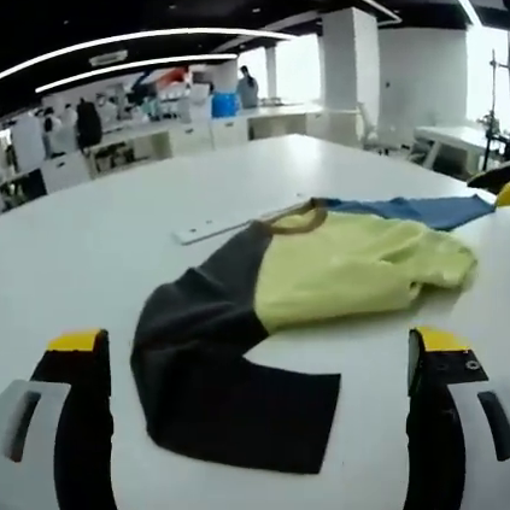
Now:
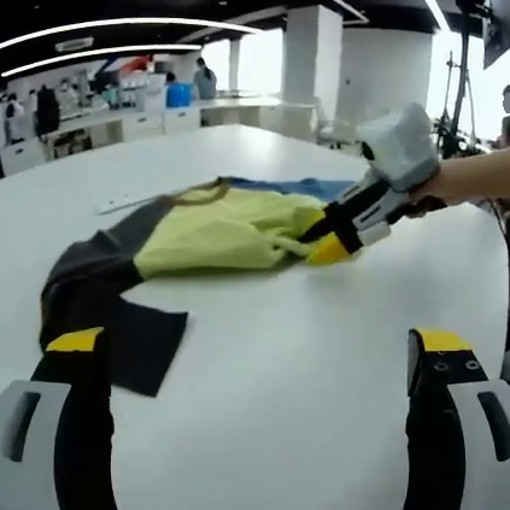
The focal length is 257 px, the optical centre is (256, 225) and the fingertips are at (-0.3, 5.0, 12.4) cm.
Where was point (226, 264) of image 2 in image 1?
[365, 309]
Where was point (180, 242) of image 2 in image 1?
[310, 288]
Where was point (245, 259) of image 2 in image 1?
[384, 302]
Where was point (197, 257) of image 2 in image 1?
[335, 304]
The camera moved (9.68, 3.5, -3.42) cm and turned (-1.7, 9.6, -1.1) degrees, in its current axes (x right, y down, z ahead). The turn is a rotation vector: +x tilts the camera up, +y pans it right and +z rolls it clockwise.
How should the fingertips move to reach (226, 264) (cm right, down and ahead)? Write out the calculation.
Match in image 1: (365, 309)
Lens distortion: too large to triangulate
Estimated depth ≈ 27.0 cm
Right of the camera = (x - centre x) · depth / focal length = (226 - 256) · 27.0 / 257 = -3.2 cm
Down from the camera = (y - centre y) · depth / focal length = (264 - 225) · 27.0 / 257 = 4.1 cm
From the fingertips = (right, down, depth) - fingertips = (-3.2, 4.1, 27.0) - (-0.3, 5.0, 12.4) = (-2.9, -0.9, 14.6) cm
Between the fingers? no
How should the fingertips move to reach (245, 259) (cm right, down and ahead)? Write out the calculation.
Match in image 1: (384, 302)
Lens distortion: too large to triangulate
Estimated depth ≈ 27.2 cm
Right of the camera = (x - centre x) · depth / focal length = (245 - 256) · 27.2 / 257 = -1.2 cm
Down from the camera = (y - centre y) · depth / focal length = (259 - 225) · 27.2 / 257 = 3.6 cm
From the fingertips = (right, down, depth) - fingertips = (-1.2, 3.6, 27.2) - (-0.3, 5.0, 12.4) = (-0.9, -1.4, 14.8) cm
Between the fingers? no
